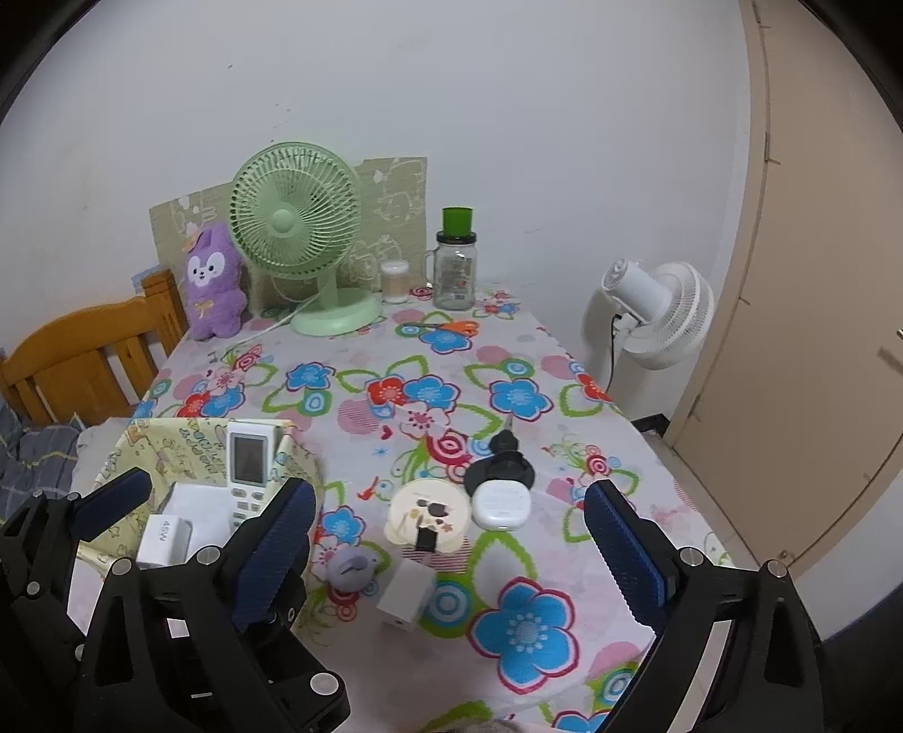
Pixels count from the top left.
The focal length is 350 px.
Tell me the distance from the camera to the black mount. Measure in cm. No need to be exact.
Around 33 cm.

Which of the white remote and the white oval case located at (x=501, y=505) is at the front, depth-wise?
The white remote.

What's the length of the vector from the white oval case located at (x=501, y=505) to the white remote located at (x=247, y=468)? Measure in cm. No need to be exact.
Close to 21 cm.

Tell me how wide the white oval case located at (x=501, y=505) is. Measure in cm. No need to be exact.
5 cm

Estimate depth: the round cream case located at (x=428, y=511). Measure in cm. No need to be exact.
I'd say 29 cm.

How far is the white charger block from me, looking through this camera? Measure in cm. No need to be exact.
Roughly 20 cm from the viewpoint.

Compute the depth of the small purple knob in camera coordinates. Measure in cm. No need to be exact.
Around 24 cm.

